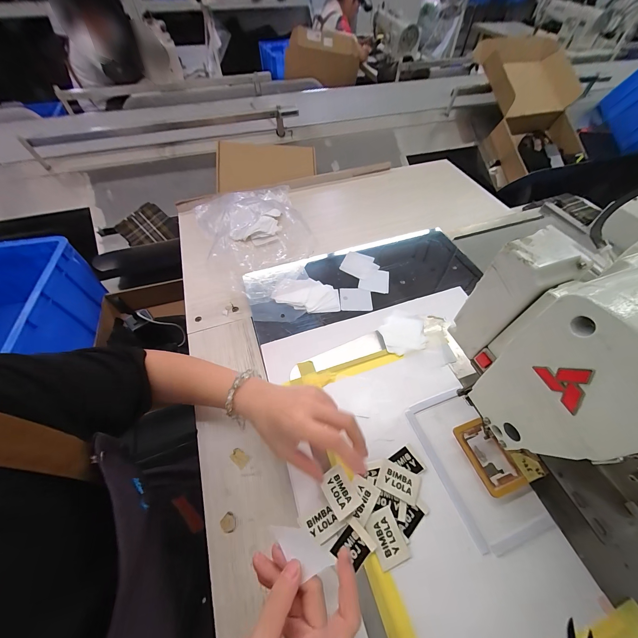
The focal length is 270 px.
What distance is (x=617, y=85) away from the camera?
1.314 m

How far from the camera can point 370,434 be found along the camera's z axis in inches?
14.35

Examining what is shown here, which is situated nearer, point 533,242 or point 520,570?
point 533,242

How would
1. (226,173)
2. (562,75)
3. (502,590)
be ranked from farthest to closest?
1. (562,75)
2. (226,173)
3. (502,590)

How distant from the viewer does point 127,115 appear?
1010 millimetres

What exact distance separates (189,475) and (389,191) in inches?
31.51

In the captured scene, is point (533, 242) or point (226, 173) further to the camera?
point (226, 173)

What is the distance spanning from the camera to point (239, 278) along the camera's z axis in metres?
0.539

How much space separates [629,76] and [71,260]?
7.977 feet

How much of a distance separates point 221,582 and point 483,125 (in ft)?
5.791

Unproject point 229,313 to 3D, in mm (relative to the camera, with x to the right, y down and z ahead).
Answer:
(-168, -11, 505)

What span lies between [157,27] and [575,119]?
2116 millimetres

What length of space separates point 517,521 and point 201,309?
1.807ft

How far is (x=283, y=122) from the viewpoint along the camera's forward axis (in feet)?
3.259

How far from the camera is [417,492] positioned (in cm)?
32.2

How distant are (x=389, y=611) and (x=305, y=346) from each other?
1.044 feet

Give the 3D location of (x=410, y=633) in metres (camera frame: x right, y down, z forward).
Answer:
(0.088, 0.302, 0.257)

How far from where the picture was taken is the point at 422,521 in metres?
0.308

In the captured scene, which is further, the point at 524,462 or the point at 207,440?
the point at 207,440

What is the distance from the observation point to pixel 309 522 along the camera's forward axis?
307 mm

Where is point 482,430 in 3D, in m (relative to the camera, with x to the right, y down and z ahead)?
(0.217, 0.149, 0.356)

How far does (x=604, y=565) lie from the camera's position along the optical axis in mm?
293

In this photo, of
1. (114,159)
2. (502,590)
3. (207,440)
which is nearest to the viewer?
(502,590)
